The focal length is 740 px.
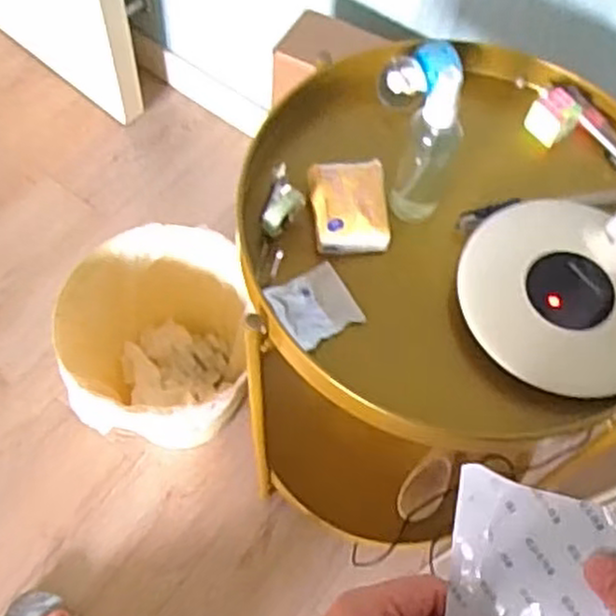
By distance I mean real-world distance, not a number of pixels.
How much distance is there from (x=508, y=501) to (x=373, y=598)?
8.3 cm

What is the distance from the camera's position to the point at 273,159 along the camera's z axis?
0.626m

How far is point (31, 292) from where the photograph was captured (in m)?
1.072

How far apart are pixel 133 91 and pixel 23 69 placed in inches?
9.33

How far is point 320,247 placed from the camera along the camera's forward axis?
22.60 inches

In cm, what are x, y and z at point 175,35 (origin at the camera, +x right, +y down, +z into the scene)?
(-21.0, -43.3, 117.5)

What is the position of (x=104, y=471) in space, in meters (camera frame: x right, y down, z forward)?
(-0.268, 0.215, 0.973)

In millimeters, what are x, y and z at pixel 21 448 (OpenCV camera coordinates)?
(-384, 188, 991)

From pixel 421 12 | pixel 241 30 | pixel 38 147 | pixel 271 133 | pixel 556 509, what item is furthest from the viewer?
pixel 38 147

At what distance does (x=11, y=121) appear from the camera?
121.5cm

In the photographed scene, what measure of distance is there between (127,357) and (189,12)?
532mm

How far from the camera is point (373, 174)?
1.967ft

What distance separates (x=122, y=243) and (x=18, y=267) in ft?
1.051

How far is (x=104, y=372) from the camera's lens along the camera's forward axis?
88.4cm

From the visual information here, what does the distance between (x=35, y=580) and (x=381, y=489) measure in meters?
0.459

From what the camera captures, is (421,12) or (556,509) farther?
(421,12)

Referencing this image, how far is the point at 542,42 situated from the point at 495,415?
1.479 ft

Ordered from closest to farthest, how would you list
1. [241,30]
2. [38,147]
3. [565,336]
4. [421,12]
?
[565,336] → [421,12] → [241,30] → [38,147]

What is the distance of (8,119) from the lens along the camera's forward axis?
121.5cm

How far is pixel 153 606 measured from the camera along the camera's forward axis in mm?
905

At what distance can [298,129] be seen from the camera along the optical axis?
63.6 cm

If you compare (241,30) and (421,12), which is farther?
(241,30)

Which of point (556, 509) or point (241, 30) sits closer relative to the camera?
point (556, 509)
